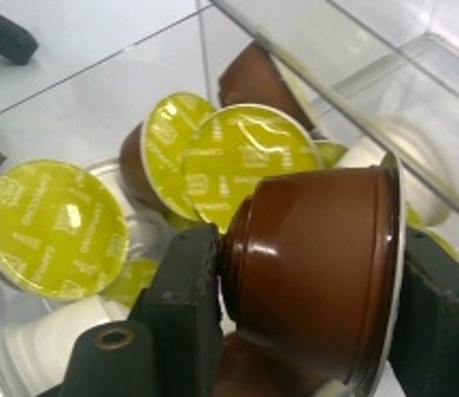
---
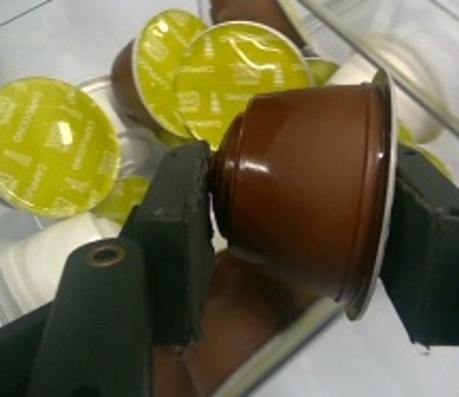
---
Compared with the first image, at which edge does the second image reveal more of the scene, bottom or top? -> bottom
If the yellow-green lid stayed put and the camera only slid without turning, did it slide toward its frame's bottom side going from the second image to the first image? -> no
